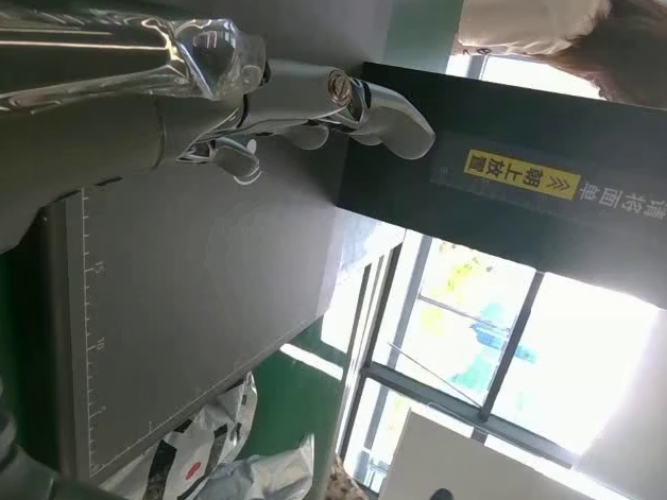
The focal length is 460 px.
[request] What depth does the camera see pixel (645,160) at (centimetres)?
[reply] about 33.2 centimeters
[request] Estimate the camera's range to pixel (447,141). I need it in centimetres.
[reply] about 38.8 centimeters
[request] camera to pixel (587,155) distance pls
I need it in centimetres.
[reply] about 34.6 centimeters
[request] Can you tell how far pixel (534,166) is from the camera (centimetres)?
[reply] about 36.3 centimeters
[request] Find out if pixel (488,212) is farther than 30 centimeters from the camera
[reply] yes
